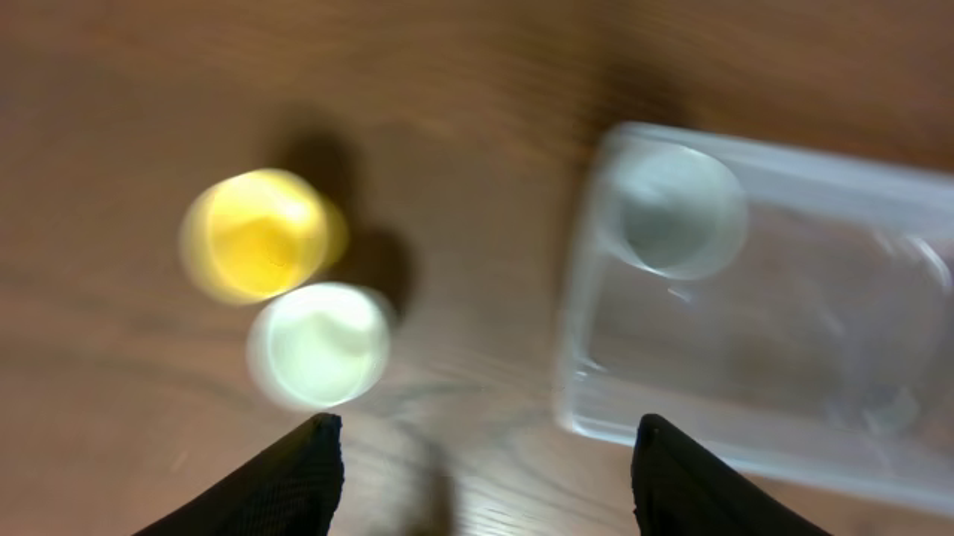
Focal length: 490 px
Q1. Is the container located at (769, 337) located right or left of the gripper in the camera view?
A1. right

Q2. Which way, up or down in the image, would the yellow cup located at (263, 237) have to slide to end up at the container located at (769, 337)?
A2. down

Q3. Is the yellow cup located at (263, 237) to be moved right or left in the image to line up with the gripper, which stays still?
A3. right

